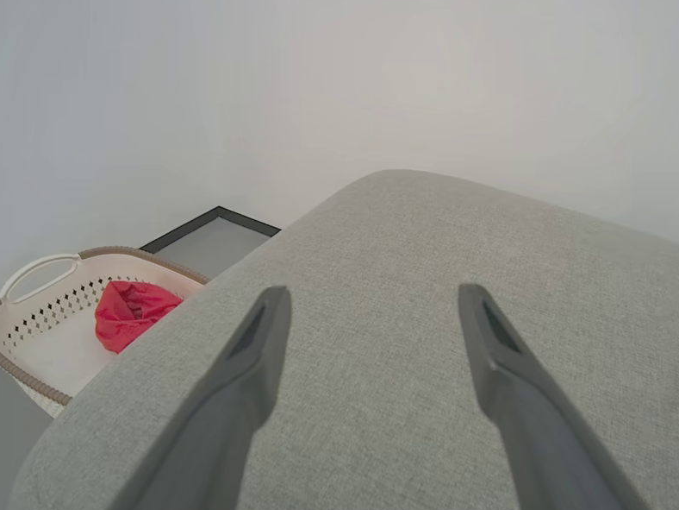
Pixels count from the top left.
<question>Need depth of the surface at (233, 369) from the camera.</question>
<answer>About 80 millimetres.</answer>
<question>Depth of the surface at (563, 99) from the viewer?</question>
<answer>About 579 millimetres.</answer>
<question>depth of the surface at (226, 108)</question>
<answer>About 911 millimetres.</answer>
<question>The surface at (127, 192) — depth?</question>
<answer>About 828 millimetres.</answer>
